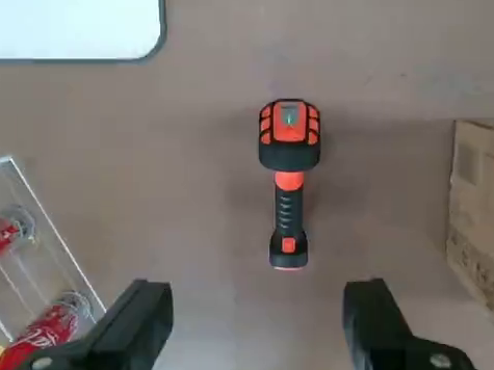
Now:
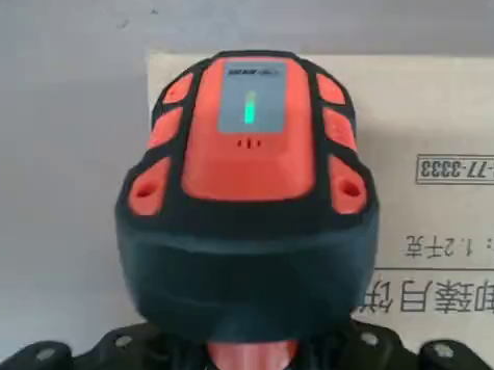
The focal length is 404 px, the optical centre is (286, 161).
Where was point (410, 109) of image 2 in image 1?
out of view
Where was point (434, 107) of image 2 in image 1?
out of view
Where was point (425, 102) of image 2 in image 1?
out of view
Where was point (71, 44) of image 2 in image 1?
[331, 103]
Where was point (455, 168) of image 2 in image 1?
out of view
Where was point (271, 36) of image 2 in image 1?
out of view
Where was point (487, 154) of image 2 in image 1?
out of view
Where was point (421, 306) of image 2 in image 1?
out of view
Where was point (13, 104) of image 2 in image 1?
hidden
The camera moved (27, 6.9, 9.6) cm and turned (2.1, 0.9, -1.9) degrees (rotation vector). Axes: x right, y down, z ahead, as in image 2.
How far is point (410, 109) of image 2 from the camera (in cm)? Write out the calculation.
Match in image 1: out of view, so can't triangulate
Estimated depth ≈ 18.9 cm
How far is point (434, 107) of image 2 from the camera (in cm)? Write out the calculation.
Match in image 1: out of view, so can't triangulate
Estimated depth ≈ 18.9 cm
